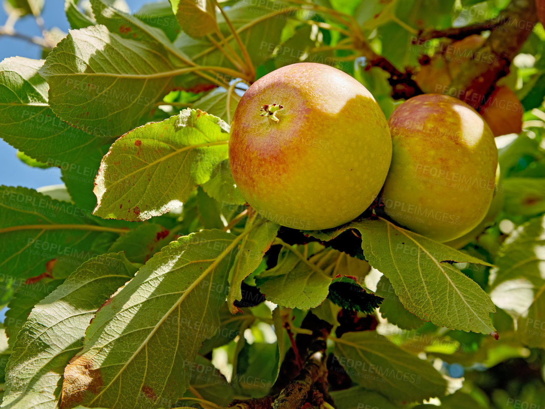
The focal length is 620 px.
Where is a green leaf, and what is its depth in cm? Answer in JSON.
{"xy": [106, 79], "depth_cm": 28.8}
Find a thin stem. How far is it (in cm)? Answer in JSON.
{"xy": [239, 43], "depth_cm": 33.3}
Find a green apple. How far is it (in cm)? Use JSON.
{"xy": [309, 146], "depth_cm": 24.1}
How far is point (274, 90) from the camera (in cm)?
25.3
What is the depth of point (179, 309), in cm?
26.8
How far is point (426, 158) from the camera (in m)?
0.262
